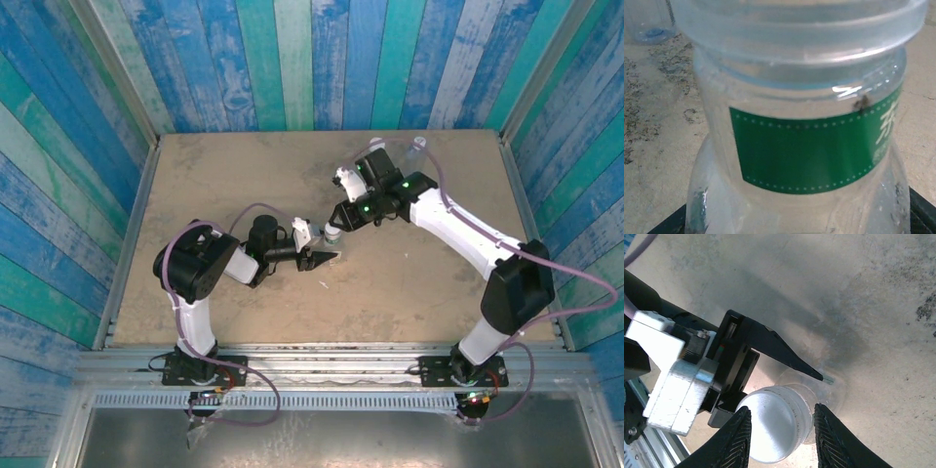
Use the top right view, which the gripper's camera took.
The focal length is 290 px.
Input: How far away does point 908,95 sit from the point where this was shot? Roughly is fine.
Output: 26 cm
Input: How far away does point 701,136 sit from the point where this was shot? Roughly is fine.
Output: 23 cm
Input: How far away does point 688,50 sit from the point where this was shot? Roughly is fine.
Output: 34 cm
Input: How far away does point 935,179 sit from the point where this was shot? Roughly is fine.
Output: 19 cm
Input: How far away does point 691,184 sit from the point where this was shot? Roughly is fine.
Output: 20 cm
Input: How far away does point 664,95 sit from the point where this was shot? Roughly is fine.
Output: 28 cm
